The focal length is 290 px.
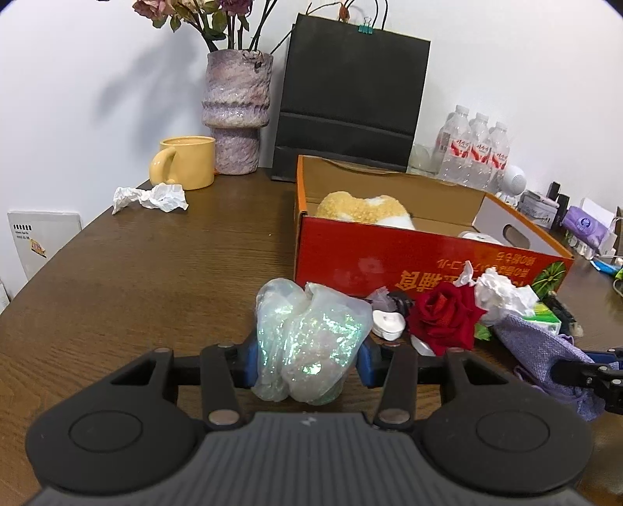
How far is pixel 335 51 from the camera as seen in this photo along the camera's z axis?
418mm

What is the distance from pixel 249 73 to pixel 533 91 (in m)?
0.731

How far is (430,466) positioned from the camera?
0.042 metres

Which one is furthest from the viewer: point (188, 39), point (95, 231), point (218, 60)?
point (188, 39)

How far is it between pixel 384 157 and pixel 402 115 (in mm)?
88

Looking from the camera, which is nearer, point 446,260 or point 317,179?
point 446,260

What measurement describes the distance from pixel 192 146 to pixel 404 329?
1.269 ft

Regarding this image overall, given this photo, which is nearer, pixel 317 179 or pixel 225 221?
pixel 225 221

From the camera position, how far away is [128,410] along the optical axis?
5.3 centimetres

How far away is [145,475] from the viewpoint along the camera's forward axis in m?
0.036

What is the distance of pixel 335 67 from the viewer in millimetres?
432

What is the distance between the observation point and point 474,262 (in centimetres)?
23.1

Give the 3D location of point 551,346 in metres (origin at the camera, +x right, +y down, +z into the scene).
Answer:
(0.177, 0.064, 0.151)

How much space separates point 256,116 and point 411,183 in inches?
11.59

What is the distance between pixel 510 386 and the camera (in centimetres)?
6.1

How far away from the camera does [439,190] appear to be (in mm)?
429

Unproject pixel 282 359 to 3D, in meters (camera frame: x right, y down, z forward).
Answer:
(-0.011, 0.041, 0.114)

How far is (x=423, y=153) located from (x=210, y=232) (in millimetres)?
512

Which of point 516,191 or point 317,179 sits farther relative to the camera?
point 516,191

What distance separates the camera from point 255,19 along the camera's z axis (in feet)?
1.475

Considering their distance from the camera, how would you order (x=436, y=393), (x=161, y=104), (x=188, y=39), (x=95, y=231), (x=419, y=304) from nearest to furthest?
1. (x=436, y=393)
2. (x=419, y=304)
3. (x=95, y=231)
4. (x=188, y=39)
5. (x=161, y=104)

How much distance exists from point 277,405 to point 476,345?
171 mm

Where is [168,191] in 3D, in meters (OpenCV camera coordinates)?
(-0.205, -0.099, 0.377)
